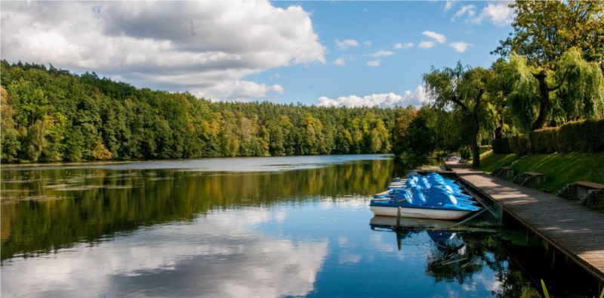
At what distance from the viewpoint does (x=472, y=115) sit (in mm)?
41125

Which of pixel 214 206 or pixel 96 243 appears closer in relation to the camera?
pixel 96 243

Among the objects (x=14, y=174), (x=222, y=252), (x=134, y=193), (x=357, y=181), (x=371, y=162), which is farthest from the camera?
(x=371, y=162)

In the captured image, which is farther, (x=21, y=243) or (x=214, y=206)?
(x=214, y=206)

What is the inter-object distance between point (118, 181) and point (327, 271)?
31.1 meters

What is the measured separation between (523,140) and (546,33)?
7.72 metres

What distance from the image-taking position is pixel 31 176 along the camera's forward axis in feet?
150

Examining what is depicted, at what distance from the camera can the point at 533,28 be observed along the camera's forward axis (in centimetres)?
3403

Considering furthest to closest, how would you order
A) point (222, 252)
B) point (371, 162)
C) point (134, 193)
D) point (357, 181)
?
point (371, 162)
point (357, 181)
point (134, 193)
point (222, 252)

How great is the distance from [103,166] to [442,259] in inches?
2494

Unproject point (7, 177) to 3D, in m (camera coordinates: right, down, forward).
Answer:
(-27.69, 2.67, 45.00)

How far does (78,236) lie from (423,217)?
1303 centimetres

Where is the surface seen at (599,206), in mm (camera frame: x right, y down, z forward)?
(9457, 1815, 15211)

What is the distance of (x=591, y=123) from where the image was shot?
22281 millimetres

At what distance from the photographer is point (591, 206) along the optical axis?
50.5 ft

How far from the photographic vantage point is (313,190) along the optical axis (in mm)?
31688

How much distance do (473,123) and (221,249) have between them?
33.2 meters

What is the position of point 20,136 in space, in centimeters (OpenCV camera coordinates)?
(-4366, -193, 7419)

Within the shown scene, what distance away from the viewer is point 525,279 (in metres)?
11.4

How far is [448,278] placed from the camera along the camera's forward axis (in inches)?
463

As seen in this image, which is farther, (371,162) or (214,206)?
(371,162)

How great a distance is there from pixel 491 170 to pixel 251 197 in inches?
820

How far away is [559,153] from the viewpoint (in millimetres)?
26516
